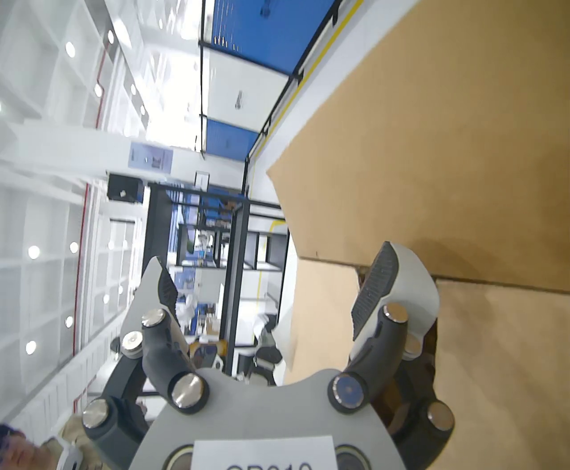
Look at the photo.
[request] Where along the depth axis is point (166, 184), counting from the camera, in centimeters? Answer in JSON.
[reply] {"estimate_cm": 74.7}
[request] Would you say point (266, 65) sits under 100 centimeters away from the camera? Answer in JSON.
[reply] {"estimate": false}
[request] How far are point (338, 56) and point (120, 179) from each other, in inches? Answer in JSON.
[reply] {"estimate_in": 138.0}
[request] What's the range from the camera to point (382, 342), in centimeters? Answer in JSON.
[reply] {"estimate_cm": 6.5}
